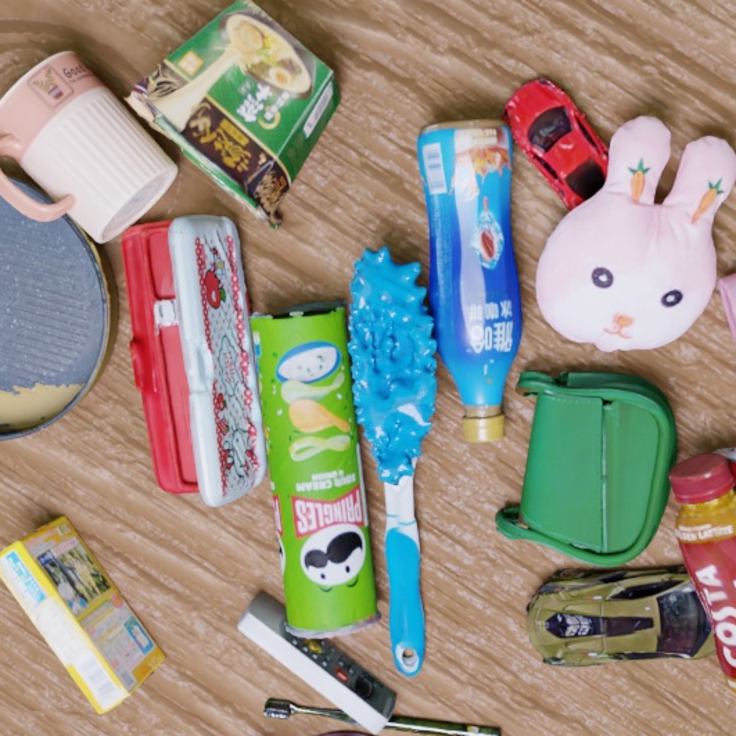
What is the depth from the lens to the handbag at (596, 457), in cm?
89.9
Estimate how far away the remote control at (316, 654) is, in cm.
95.7
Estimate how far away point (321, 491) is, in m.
0.884
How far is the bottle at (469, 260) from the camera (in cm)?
88.1
